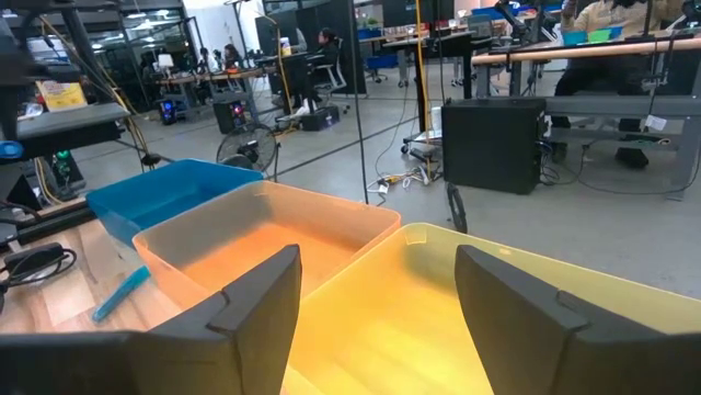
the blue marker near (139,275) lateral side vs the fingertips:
left
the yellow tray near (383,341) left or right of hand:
right
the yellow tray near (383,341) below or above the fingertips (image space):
below
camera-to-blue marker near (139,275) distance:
43.8 cm
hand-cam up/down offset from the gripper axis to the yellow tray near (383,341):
down 16.0 cm
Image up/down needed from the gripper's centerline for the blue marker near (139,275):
down
